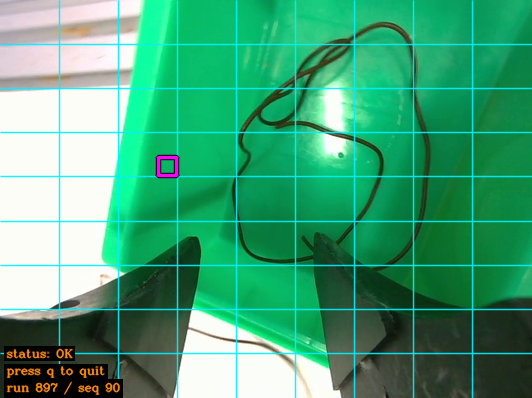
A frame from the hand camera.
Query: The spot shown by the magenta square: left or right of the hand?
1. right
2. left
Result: 2. left
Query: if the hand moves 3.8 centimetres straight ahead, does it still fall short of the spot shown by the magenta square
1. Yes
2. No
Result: 2. No
